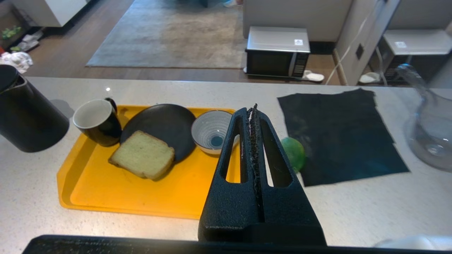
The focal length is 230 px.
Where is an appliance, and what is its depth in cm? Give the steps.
Position in the image: (278, 50)
Opposite edges: (245, 50), (309, 53)
Span in the image = sqrt((309 - 245)**2 + (53 - 50)**2) = 64 px
Actual span ~ 46.4 cm
Distance from the camera = focal length * actual span / span in the image = 230 * 46.4 / 64 = 166.8 cm
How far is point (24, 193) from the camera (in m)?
0.506
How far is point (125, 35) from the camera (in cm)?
239.1
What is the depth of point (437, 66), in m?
1.557
